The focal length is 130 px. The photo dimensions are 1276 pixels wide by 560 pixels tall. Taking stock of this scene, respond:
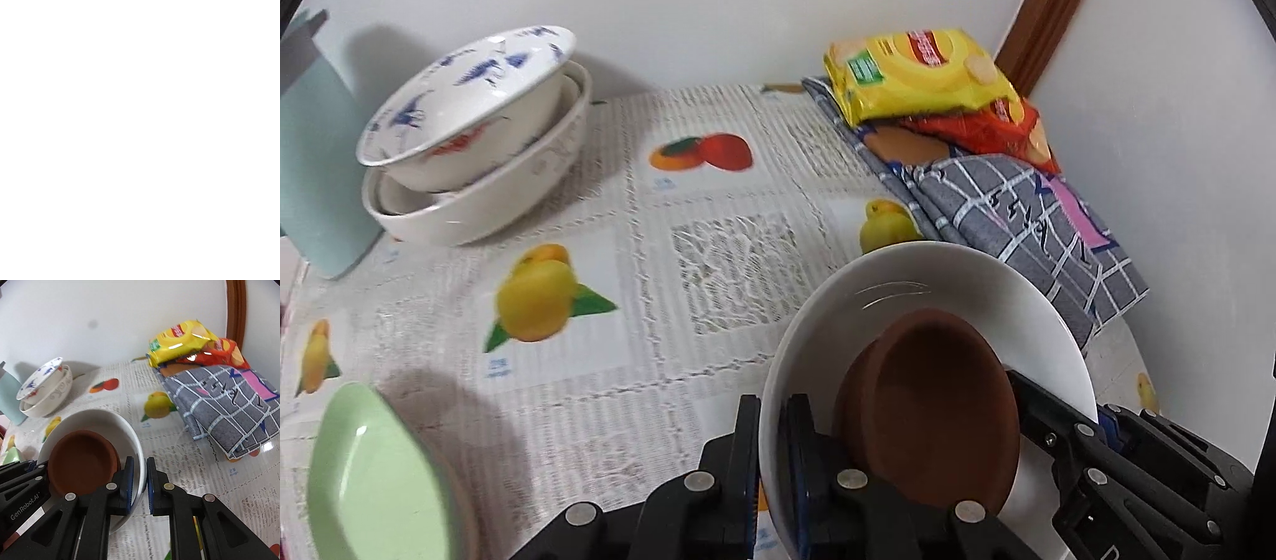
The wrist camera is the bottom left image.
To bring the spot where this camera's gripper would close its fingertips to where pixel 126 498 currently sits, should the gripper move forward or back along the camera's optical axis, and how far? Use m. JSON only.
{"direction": "back", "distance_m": 0.060}

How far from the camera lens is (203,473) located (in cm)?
16.9

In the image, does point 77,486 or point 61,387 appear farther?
point 61,387

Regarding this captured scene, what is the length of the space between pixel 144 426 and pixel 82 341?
0.335 m

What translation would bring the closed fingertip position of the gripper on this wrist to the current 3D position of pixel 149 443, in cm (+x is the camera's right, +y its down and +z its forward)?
(1.4, -0.4, 8.8)

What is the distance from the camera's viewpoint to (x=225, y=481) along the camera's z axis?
15.3 centimetres

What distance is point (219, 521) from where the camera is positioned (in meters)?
0.047

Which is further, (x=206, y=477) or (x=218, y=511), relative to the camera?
(x=206, y=477)

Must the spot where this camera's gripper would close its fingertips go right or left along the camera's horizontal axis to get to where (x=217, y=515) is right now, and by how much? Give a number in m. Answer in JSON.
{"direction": "right", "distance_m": 0.042}

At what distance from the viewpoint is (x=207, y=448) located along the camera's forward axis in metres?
0.188

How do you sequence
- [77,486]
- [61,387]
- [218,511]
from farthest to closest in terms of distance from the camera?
1. [61,387]
2. [77,486]
3. [218,511]

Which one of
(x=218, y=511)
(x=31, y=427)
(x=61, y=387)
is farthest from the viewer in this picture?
(x=31, y=427)

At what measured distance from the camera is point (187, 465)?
0.181m

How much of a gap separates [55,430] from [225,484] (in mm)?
238

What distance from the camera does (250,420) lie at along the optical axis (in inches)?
6.53

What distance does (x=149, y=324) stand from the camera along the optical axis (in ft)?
1.101

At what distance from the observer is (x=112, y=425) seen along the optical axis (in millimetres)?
131

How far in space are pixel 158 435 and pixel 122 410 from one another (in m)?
0.094

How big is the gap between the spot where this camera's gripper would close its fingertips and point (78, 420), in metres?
0.081

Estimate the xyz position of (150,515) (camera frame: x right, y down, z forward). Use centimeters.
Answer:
(1.4, 13.1, 14.8)

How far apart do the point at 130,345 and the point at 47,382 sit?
27.6 cm

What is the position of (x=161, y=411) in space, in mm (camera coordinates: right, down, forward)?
(42, -16, 251)

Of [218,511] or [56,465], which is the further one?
[56,465]

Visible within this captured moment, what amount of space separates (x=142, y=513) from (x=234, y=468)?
0.511 ft

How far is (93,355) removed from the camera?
0.385 m

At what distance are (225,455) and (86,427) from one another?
20.2 cm

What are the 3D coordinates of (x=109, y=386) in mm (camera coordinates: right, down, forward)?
(-78, -88, 330)
